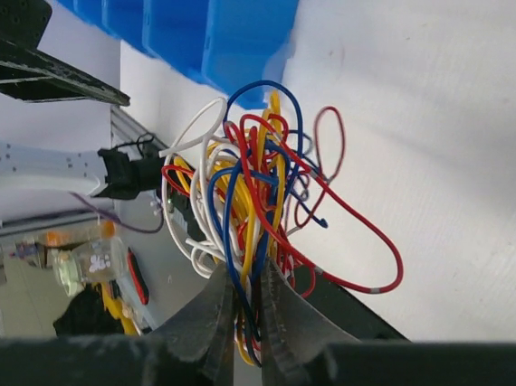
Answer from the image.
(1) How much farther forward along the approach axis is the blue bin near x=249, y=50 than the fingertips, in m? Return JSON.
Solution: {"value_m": 0.314}
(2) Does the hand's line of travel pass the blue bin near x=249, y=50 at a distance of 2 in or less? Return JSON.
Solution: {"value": false}
